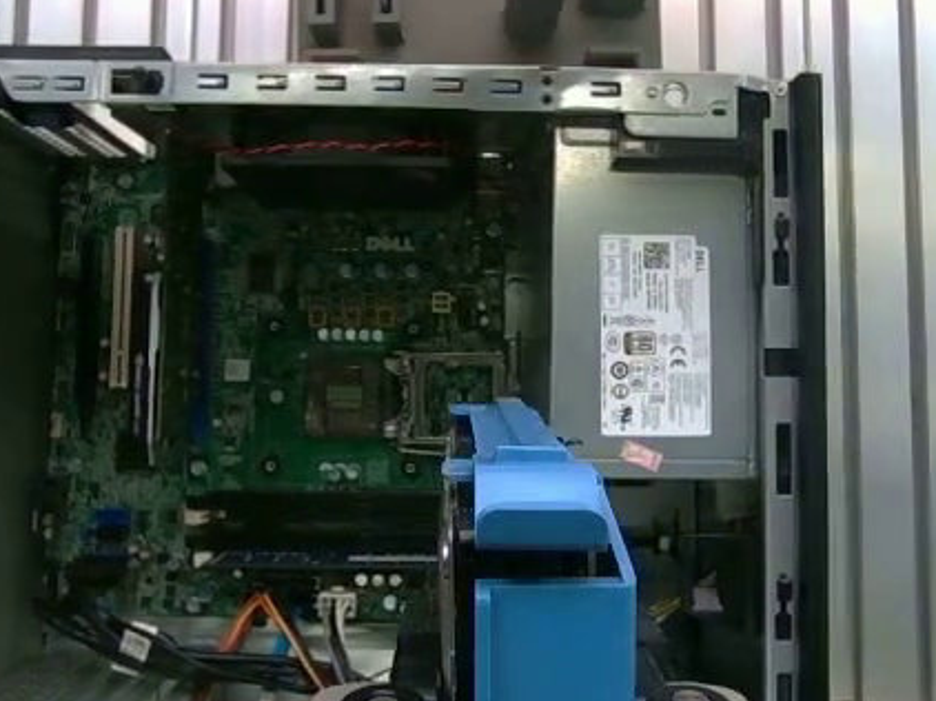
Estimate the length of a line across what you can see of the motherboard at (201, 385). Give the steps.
Real size ≈ 21.7 cm
Edges: (54, 376), (454, 401)
Size in the image = sqrt((454 - 54)^2 + (401 - 376)^2) = 401 px
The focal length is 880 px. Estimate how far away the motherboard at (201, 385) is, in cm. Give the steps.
Depth = focal length * real size / size in the image = 880 * 21.7 / 401 = 47.6 cm
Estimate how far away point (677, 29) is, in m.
0.516
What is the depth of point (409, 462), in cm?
47.4
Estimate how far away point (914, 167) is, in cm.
51.3
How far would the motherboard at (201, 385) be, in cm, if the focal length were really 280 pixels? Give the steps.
Depth = focal length * real size / size in the image = 280 * 21.7 / 401 = 15.2 cm
